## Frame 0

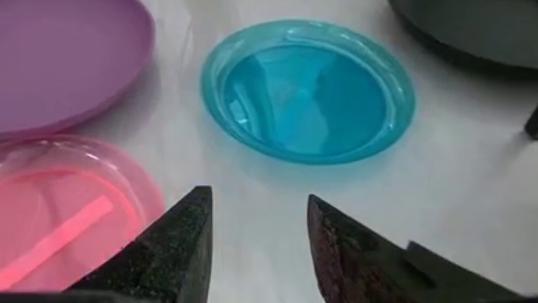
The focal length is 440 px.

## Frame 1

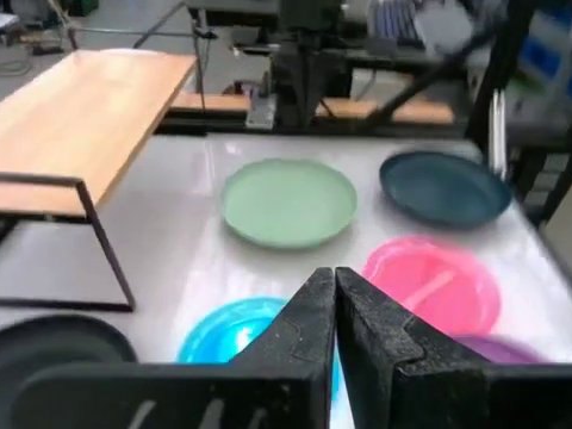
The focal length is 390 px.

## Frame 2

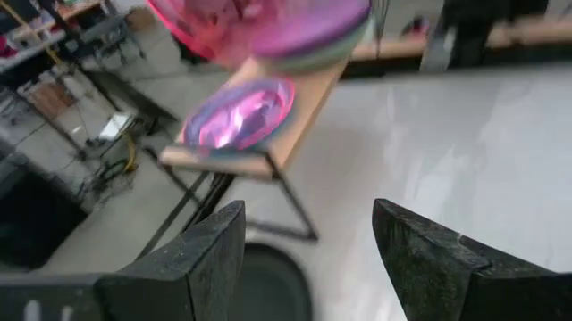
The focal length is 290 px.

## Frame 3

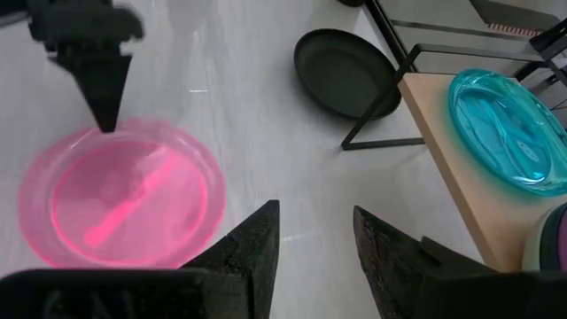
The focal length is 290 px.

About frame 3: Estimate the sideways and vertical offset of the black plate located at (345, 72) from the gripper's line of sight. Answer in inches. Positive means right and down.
(3.6, -1.0)
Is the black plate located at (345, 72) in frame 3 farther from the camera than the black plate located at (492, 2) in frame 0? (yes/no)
Yes.
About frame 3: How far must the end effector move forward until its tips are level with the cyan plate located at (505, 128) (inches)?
7.9
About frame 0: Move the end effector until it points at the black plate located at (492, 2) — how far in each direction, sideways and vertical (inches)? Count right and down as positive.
(9.8, -0.9)
